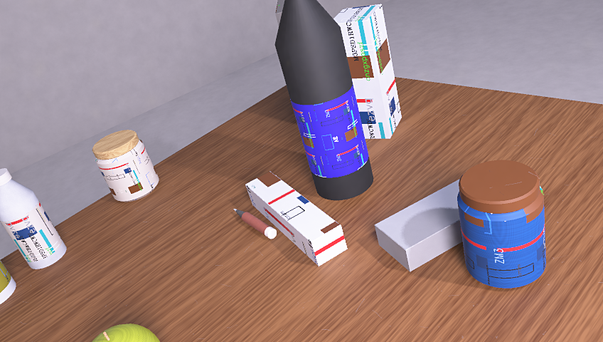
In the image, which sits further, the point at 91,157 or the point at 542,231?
the point at 91,157

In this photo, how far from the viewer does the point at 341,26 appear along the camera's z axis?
83.8 centimetres

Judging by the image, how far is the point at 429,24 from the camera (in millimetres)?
3142

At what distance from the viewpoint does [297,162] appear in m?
0.93

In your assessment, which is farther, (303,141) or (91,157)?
(91,157)

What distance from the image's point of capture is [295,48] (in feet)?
2.26

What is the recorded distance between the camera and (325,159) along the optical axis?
0.77 m

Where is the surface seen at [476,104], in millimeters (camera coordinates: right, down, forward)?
(295, -113, 943)

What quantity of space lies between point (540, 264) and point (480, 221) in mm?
91

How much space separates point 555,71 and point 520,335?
2.02 metres

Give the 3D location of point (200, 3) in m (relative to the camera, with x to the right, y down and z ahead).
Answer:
(-0.557, -0.917, 3.064)

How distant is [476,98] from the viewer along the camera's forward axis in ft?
3.15

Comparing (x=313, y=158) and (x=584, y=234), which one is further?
(x=313, y=158)

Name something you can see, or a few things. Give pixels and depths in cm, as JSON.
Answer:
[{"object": "box", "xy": [370, 69], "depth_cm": 85.9}]

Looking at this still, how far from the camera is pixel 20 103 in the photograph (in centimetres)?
275.3

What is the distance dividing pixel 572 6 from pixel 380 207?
8.485 feet

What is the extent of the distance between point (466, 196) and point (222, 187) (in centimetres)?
47.0

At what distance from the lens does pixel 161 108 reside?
3.08 metres
